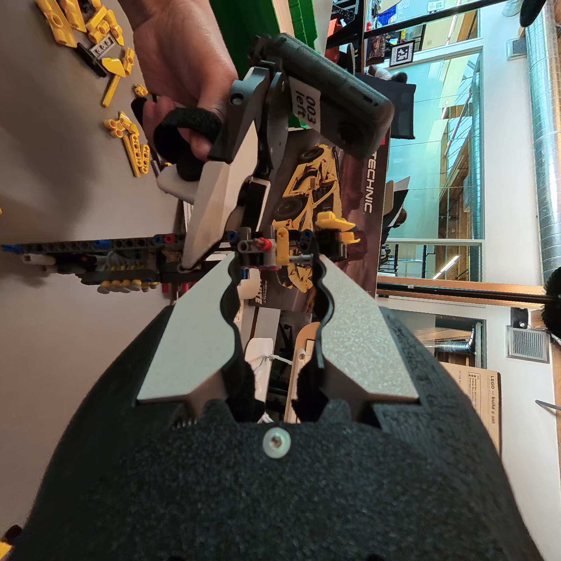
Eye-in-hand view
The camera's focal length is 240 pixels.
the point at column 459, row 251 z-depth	3.9 m.
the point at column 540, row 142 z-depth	2.8 m.
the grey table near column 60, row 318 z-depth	0.2 m.
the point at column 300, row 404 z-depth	0.4 m.
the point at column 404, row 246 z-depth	4.1 m.
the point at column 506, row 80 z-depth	3.8 m.
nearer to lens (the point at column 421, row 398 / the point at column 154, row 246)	The point at column 421, row 398.
